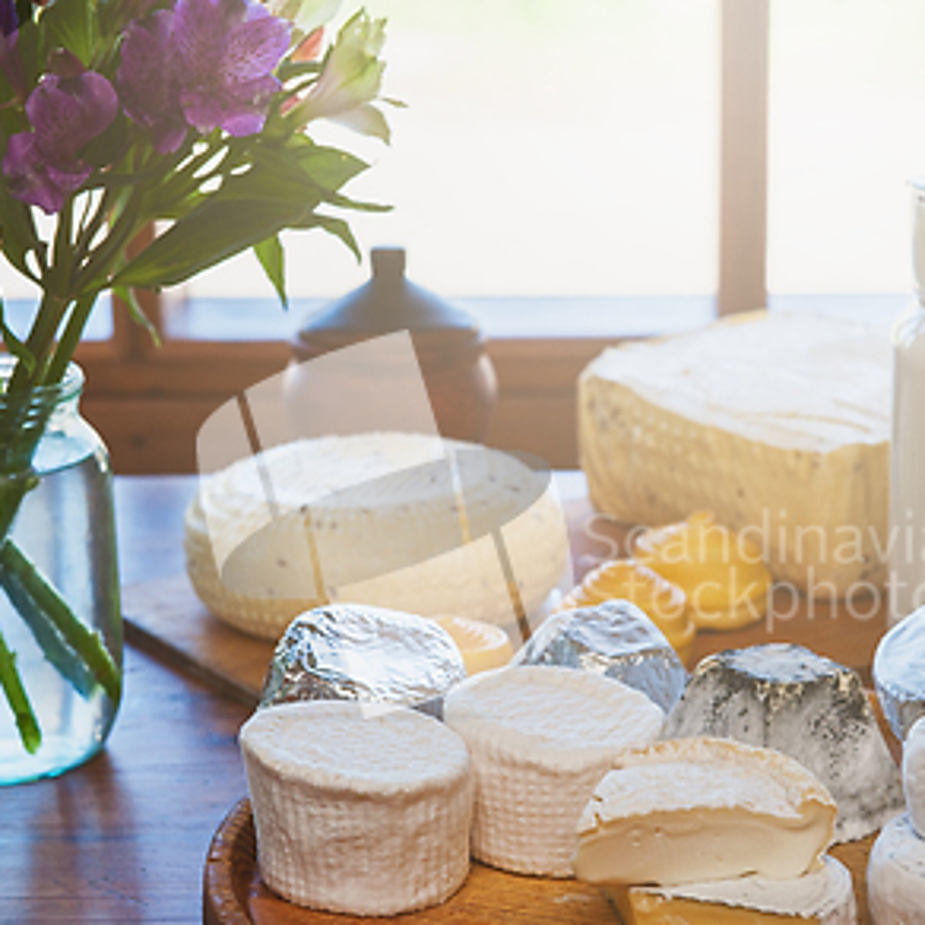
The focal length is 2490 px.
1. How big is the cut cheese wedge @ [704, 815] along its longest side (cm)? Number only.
9.0
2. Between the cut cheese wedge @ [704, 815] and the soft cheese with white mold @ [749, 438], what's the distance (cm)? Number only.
44.2
